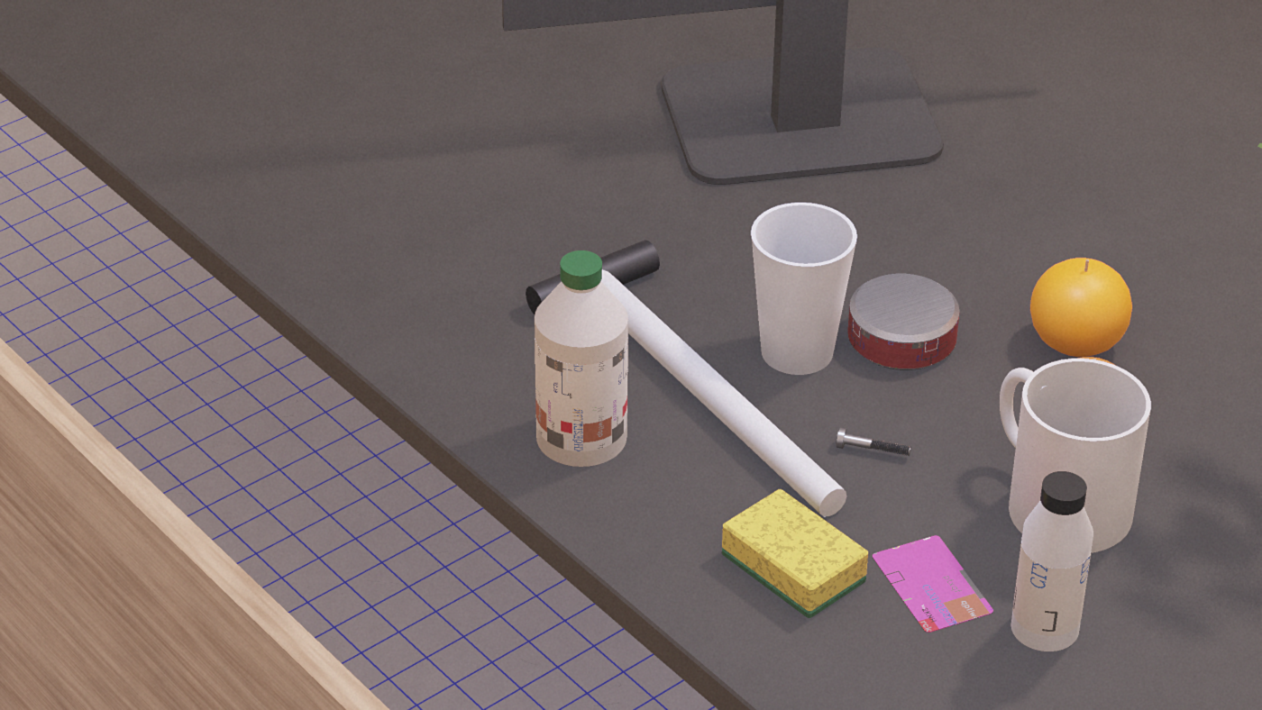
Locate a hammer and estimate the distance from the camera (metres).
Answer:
[705,378], 2.218 metres

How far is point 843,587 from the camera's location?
206.5 cm

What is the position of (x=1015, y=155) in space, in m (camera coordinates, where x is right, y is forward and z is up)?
(0.326, 2.489, 0.169)

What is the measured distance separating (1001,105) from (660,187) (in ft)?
1.054

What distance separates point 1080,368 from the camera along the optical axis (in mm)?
2112

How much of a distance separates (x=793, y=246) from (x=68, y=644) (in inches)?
24.50

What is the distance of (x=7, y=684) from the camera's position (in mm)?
2273

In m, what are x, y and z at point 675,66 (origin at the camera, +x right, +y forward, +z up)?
(0.039, 2.588, 0.255)

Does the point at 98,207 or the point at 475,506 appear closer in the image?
the point at 475,506

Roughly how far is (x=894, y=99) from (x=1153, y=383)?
407 mm

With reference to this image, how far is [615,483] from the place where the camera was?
216.3cm

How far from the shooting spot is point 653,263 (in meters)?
2.342

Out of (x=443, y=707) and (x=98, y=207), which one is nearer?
(x=443, y=707)

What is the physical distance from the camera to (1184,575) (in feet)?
6.865

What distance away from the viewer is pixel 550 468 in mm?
2175

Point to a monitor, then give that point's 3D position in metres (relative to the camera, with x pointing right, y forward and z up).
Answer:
[777, 95], at (0.124, 2.477, 0.219)

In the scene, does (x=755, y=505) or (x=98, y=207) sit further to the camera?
(x=98, y=207)

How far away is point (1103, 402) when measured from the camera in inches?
83.66

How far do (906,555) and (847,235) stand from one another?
0.265m
